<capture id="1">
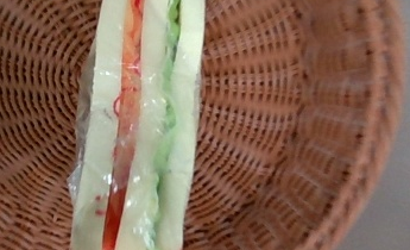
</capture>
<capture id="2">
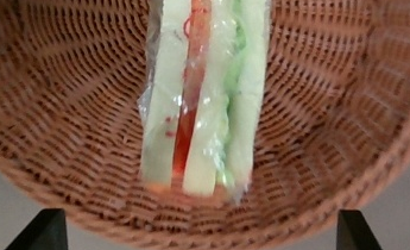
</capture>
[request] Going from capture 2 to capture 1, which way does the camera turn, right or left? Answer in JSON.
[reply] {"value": "right"}
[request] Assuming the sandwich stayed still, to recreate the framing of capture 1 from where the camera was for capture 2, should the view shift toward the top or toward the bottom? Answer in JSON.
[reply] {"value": "toward the top"}
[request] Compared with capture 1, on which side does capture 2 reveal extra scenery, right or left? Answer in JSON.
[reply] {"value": "left"}
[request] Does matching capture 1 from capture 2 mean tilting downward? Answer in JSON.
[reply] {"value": "no"}
